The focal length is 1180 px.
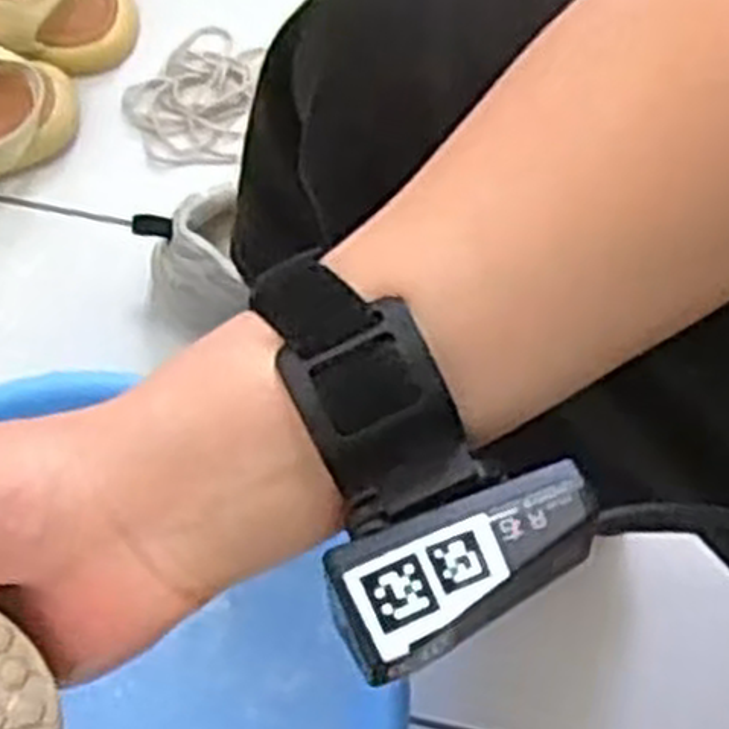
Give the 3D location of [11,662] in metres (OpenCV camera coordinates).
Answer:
(-0.090, 0.076, 0.301)

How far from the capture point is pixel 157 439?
29.2 cm

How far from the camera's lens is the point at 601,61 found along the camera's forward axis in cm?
28.8

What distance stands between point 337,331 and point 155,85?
2.189 feet

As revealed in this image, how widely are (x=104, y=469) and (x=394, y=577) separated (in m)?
0.076

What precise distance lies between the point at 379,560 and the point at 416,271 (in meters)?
0.071

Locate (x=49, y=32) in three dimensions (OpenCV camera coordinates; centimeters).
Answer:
(-23.3, -24.6, 89.3)

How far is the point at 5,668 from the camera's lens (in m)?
0.299

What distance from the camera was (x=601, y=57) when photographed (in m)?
0.289

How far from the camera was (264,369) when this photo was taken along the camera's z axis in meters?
0.290

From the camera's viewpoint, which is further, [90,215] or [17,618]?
[90,215]

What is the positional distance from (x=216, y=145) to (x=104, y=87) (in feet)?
0.326

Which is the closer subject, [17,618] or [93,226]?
[17,618]

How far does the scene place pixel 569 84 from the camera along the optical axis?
28.9cm

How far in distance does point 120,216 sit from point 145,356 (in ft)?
0.346

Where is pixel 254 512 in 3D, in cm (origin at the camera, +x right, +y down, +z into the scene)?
(-2.7, 3.7, 29.5)

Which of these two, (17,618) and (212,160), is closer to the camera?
(17,618)

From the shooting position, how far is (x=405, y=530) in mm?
286

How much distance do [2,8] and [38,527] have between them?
0.669 m

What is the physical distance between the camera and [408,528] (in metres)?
0.286

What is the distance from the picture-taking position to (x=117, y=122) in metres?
0.900
